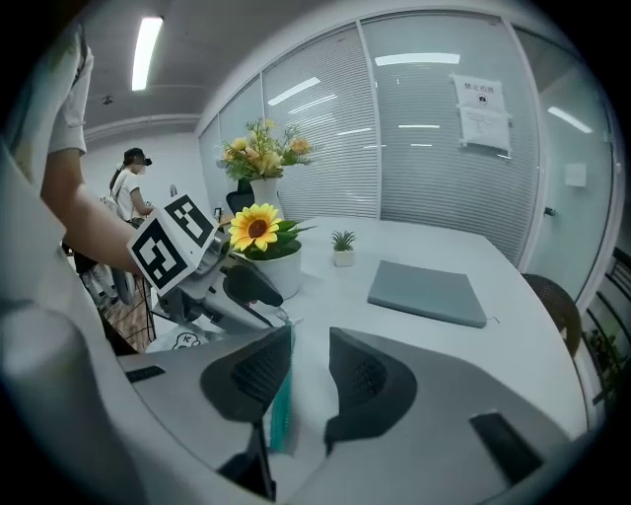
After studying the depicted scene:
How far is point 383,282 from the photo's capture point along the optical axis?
0.281 m

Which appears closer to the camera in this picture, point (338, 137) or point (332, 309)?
point (332, 309)

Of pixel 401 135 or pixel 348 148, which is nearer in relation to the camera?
pixel 401 135

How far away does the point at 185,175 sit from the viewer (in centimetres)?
183.2

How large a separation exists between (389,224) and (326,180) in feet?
2.049

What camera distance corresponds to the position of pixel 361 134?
31.79 inches

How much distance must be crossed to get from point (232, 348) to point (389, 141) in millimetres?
1140

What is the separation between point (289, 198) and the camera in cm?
134.7

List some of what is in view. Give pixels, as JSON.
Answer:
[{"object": "long strip light", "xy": [148, 50]}]

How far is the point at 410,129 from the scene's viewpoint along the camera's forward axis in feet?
2.127

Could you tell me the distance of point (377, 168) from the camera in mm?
855

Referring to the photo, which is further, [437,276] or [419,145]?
[419,145]

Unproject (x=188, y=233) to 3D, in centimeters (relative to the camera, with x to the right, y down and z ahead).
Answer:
(-11.7, -1.9, 11.4)

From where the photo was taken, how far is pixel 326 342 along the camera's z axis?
0.192m

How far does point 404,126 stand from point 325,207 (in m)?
0.799

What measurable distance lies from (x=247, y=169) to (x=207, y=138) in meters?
2.545

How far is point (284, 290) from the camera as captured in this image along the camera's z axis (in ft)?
0.889

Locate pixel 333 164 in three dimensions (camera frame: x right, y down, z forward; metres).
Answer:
(0.144, -0.657, 0.995)
